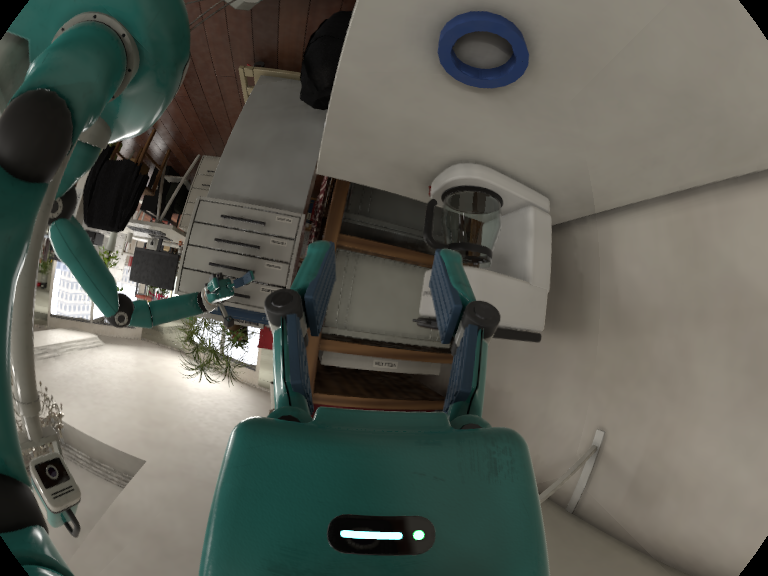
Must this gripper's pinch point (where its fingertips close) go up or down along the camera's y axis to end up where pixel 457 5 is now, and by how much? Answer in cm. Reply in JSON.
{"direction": "up", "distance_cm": 27.5}

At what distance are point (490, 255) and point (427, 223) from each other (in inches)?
5.40

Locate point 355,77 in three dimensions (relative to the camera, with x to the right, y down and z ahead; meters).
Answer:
(-0.039, -0.285, 0.296)

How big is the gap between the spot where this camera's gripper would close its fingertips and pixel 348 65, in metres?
0.32

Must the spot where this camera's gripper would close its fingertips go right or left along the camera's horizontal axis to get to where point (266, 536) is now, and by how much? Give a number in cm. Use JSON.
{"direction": "left", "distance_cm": 2.1}

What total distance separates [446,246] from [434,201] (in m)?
0.09

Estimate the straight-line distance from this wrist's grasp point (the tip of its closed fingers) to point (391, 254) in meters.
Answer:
0.73

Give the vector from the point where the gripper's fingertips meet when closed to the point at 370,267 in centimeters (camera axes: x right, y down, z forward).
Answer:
(-4.3, -6.1, 75.3)

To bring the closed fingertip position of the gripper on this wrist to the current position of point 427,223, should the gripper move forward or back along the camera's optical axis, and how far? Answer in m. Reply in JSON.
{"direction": "forward", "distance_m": 0.372}

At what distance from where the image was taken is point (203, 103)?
1.22m

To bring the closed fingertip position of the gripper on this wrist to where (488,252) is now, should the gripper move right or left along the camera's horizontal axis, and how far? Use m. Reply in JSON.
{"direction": "right", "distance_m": 0.200}

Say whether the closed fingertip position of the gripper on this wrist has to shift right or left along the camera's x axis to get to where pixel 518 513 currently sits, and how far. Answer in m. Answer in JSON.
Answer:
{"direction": "right", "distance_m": 0.027}

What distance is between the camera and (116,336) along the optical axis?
450.1 centimetres

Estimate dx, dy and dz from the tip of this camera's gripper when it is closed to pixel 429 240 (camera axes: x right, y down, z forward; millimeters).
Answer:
(85, -84, 370)

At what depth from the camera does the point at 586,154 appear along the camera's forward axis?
1.091 feet

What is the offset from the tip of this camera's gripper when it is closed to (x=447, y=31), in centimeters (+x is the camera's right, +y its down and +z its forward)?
(6.3, -25.0, 4.8)

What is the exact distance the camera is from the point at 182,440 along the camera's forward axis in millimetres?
2186

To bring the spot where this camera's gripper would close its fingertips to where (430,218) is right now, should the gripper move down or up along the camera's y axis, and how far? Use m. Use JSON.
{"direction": "up", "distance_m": 0.127}

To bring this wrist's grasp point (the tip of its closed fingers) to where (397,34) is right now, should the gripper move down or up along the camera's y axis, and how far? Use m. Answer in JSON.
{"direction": "up", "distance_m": 0.280}
